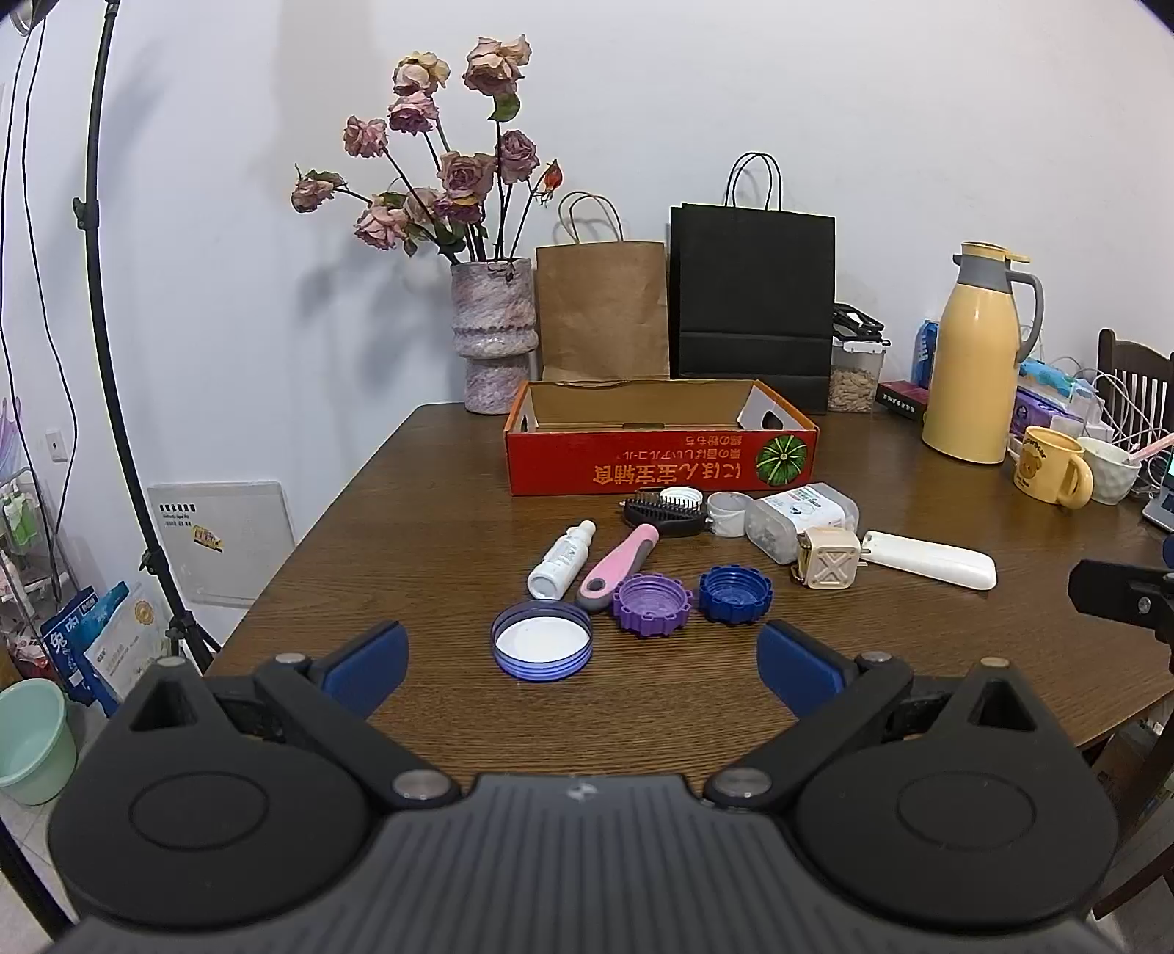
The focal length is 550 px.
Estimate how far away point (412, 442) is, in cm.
73.8
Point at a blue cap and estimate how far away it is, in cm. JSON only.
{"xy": [731, 594], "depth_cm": 38.6}
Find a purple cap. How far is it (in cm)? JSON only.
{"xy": [650, 604], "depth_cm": 37.1}
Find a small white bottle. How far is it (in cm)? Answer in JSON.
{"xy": [548, 581], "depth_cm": 38.6}
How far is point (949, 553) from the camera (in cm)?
39.9
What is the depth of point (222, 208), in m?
0.777
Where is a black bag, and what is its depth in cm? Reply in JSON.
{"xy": [752, 276], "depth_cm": 75.6}
